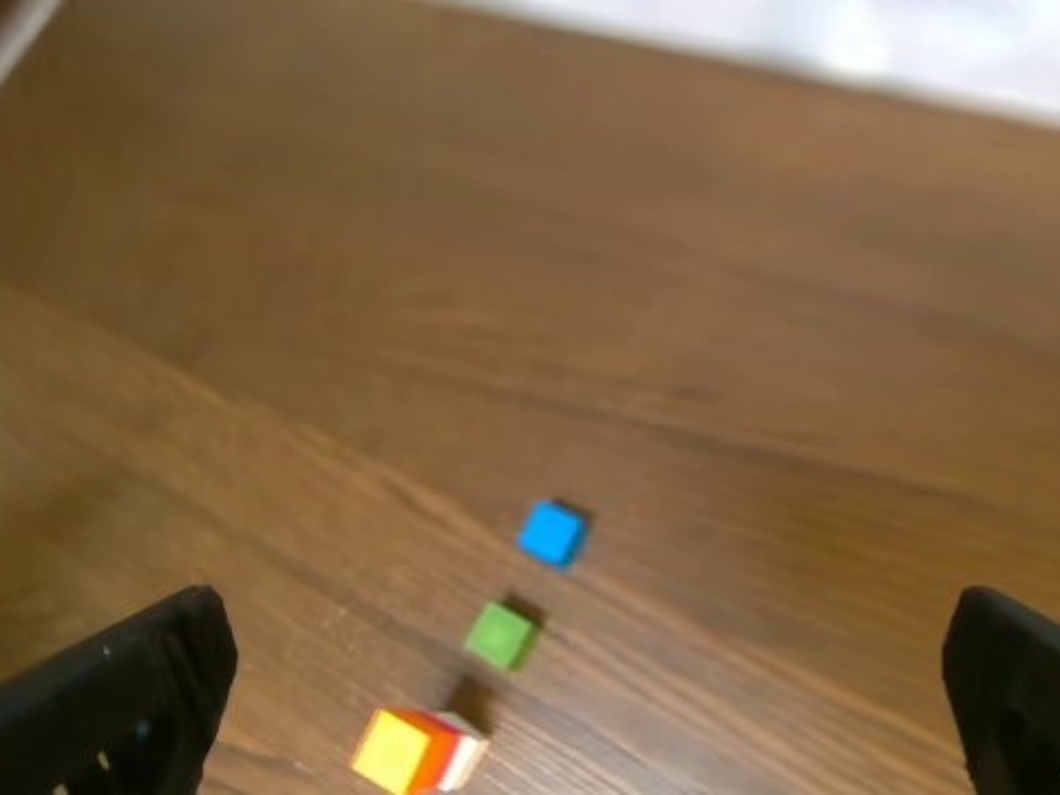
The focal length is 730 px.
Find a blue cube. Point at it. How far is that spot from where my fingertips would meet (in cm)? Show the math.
Where the fingertips would meet: at (575, 627), depth ≈ 9.9 cm
Blue cube: at (548, 531), depth ≈ 38.6 cm
Ahead = object depth - fingertip depth = 38.6 - 9.9 = 28.7 cm
Right of the fingertips ≈ -1.3 cm
Down from the fingertips ≈ 3.6 cm
Straight-line distance = √(ahead² + right² + down²) = √(28.7² + (-1.3)² + 3.6²) = 29.0 cm
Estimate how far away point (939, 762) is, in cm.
33.6
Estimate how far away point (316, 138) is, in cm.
57.7
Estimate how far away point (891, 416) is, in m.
0.405
